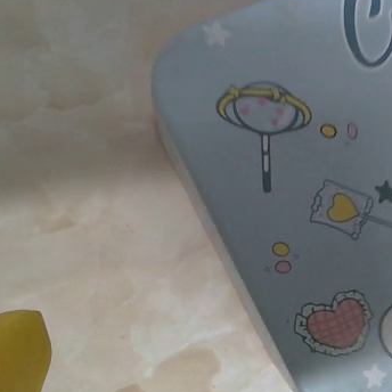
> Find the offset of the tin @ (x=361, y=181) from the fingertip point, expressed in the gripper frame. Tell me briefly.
Travel 24 millimetres to the right, 21 millimetres up and 30 millimetres forward.
